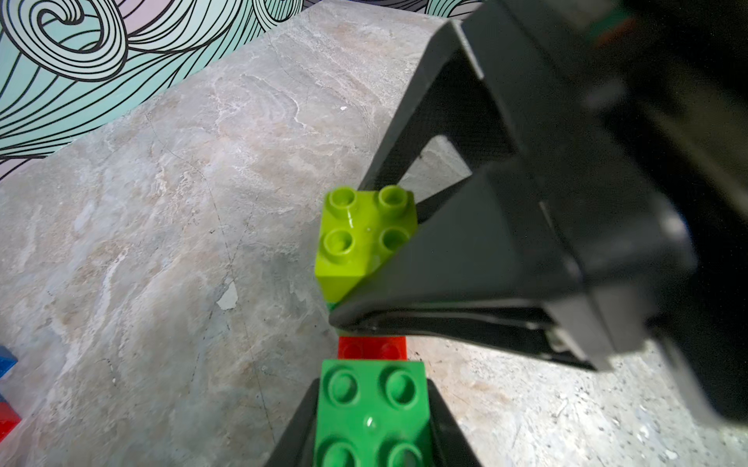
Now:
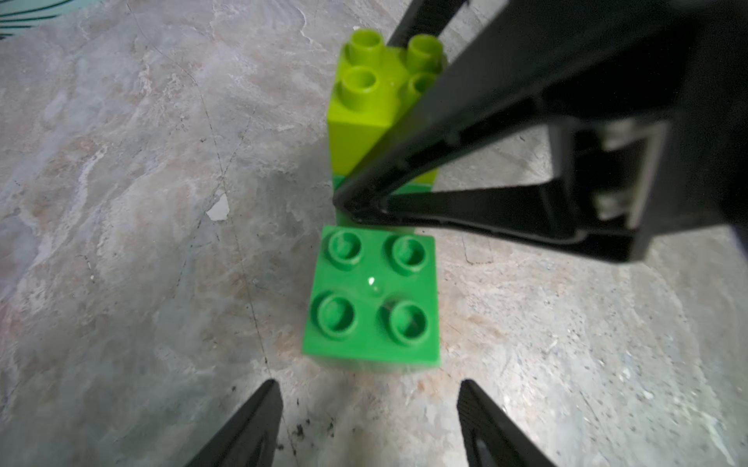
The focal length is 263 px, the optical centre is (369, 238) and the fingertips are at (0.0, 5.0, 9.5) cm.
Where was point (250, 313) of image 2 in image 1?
[260, 402]
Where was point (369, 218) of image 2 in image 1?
[363, 331]
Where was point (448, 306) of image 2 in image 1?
[452, 375]
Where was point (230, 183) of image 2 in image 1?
[237, 270]
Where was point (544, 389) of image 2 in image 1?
[559, 458]
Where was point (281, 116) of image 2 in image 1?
[281, 199]
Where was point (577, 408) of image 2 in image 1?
out of view
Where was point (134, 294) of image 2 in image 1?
[153, 394]
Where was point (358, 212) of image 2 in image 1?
[352, 328]
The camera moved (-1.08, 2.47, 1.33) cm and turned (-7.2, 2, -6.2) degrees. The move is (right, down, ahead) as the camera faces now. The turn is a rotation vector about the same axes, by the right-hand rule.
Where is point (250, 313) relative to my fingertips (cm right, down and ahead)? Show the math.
Same point in image 1: (260, 402)
Lens distortion: small, but non-square pixels can throw off triangulation
Depth by eye: about 15.7 cm
Right of the camera: about -7.1 cm
Down from the camera: about 4.2 cm
From the fingertips = (right, down, depth) - fingertips = (-7.1, 4.2, 15.7) - (0.0, 5.0, 9.5) = (-7.1, -0.8, 6.2) cm
If I closed now, would that point be between the fingertips? no
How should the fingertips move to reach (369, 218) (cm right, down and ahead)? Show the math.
Same point in image 1: (363, 331)
Lens distortion: small, but non-square pixels can throw off triangulation
Depth by eye: about 8.4 cm
Right of the camera = (x - centre x) * depth / focal length = (369 - 369) * 8.4 / 263 = 0.0 cm
Down from the camera = (y - centre y) * depth / focal length = (218 - 238) * 8.4 / 263 = -0.6 cm
From the fingertips = (right, down, depth) - fingertips = (0.0, -0.6, 8.4) - (0.0, 5.0, 9.5) = (0.0, -5.6, -1.1) cm
If I closed now, would that point be between the fingertips? no
